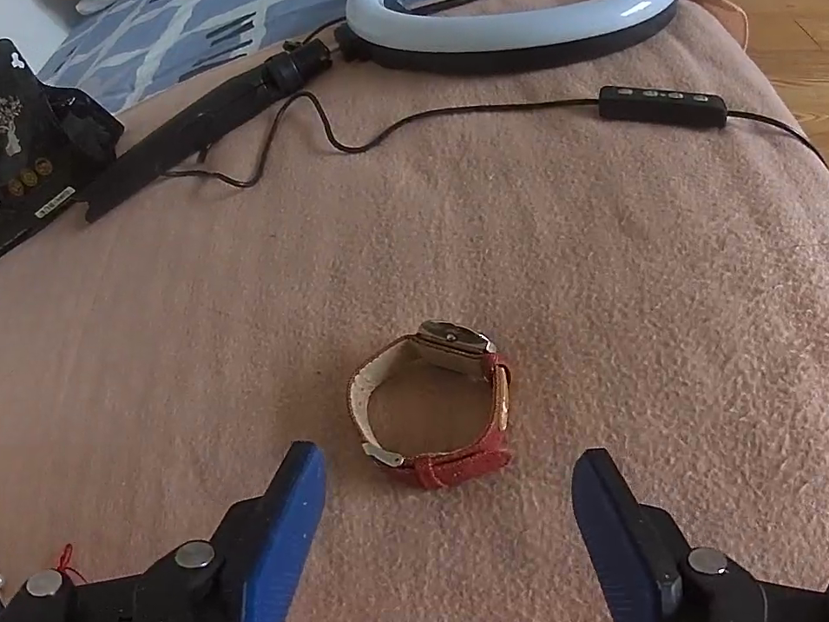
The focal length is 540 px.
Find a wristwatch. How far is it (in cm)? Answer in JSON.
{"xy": [448, 346], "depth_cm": 19.2}
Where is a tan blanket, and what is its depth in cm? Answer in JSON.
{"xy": [689, 302], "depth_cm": 19.6}
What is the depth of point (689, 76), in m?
0.267
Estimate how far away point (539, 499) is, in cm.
17.3
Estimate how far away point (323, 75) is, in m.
0.349
